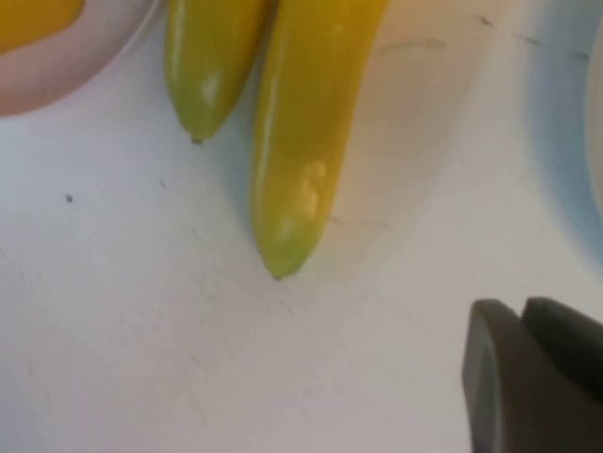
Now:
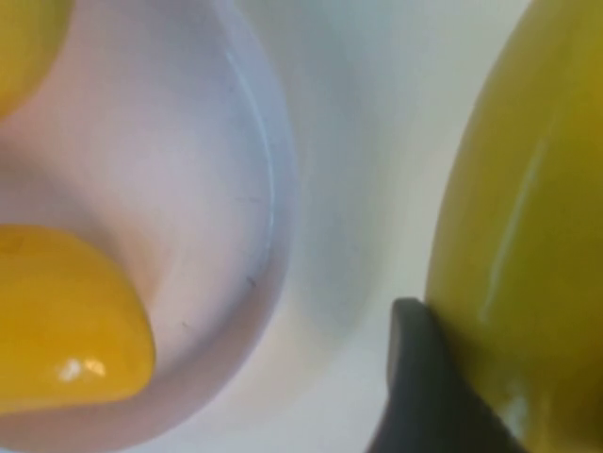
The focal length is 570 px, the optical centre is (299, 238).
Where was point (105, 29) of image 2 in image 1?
out of view
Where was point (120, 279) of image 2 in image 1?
out of view
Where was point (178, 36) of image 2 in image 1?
out of view
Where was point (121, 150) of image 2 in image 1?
out of view
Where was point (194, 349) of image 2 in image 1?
[136, 19]
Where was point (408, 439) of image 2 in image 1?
on the gripper
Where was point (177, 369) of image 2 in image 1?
[123, 41]
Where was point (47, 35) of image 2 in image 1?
out of view
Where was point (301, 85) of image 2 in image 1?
out of view
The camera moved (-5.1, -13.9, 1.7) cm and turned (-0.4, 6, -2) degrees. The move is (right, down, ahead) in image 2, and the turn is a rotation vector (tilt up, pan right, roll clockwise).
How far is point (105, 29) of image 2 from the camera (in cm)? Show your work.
Match in image 1: out of view, so can't triangulate
Estimated depth ~ 20.3 cm
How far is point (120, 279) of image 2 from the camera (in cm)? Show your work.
Match in image 1: out of view, so can't triangulate
Estimated depth ~ 18.4 cm
